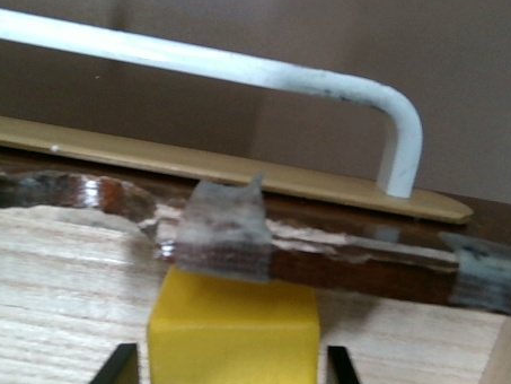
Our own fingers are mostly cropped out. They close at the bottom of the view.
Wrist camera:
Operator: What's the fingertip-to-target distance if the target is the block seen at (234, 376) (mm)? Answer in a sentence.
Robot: The distance separating the block seen at (234, 376) from the fingertips is 40 mm.
